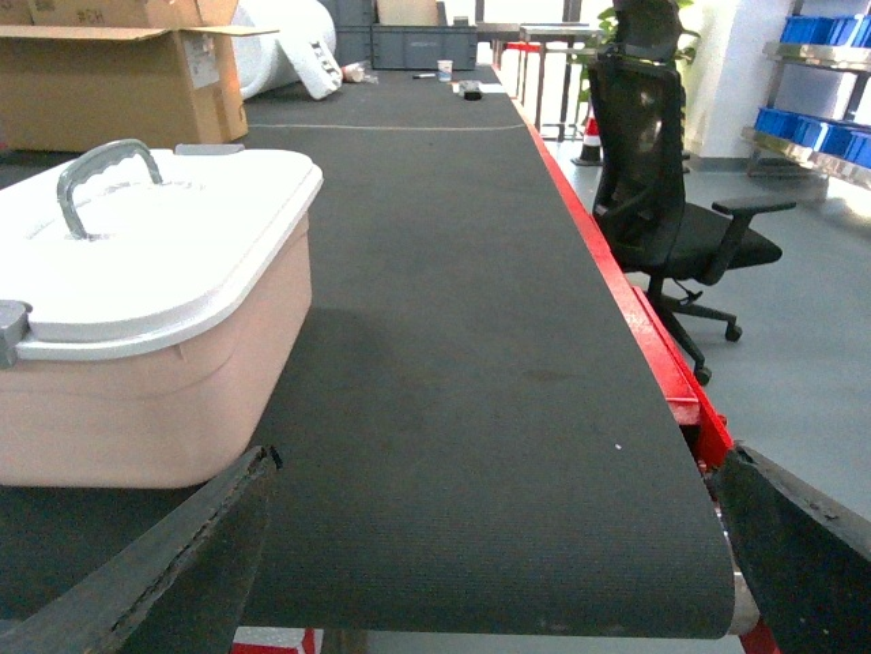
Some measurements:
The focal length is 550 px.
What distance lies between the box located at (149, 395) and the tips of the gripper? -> 26.6 cm
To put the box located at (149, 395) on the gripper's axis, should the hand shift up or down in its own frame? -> down
